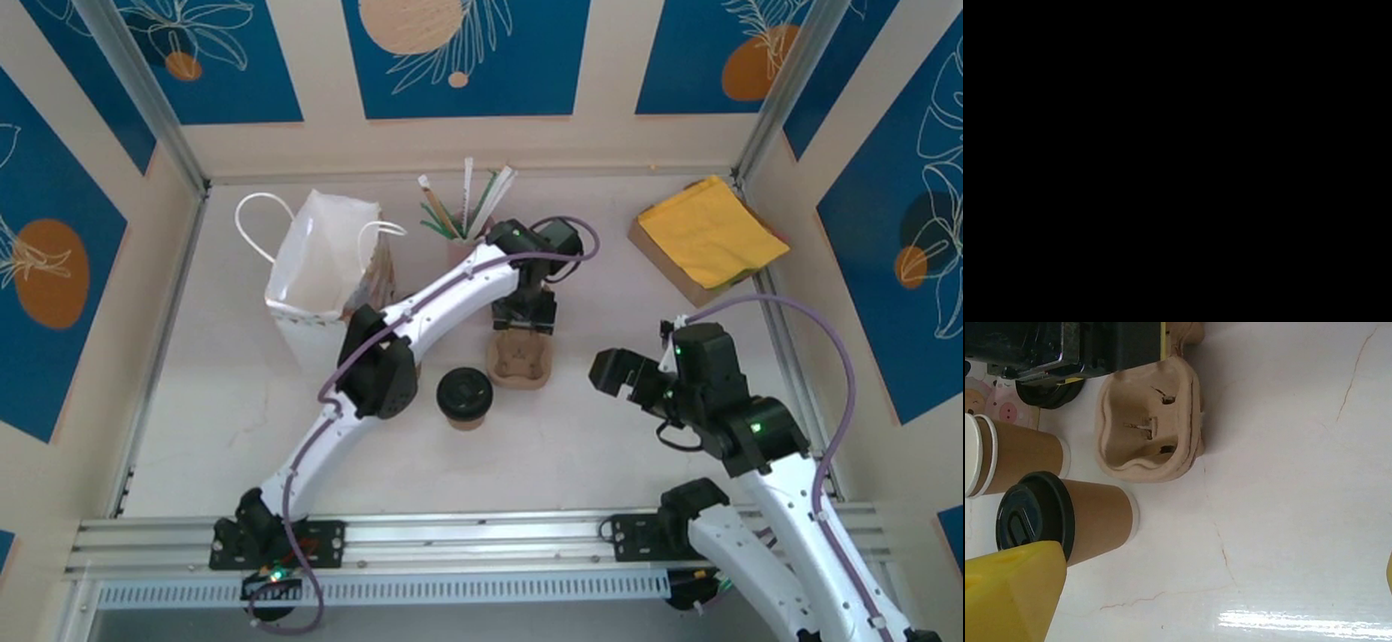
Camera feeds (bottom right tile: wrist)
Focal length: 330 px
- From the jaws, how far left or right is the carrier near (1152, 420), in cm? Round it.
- For the carrier near (1152, 420): 7 centimetres to the left.
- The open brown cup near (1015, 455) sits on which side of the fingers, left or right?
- Left.
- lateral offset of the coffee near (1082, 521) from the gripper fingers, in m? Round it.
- 0.12 metres to the left to line up with the coffee near (1082, 521).
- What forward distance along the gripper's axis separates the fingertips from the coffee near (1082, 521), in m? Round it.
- Around 0.14 metres forward.
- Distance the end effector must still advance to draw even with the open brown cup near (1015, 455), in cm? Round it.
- That'd be 22 centimetres.
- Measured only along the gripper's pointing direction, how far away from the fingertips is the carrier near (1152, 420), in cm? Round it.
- It's 22 centimetres.
